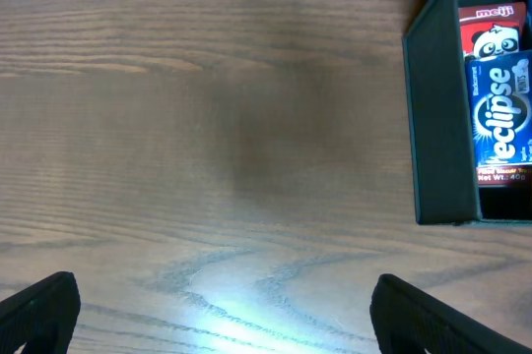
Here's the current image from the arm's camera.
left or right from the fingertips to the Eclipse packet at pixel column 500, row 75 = right
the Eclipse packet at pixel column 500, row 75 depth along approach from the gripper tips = 15 cm
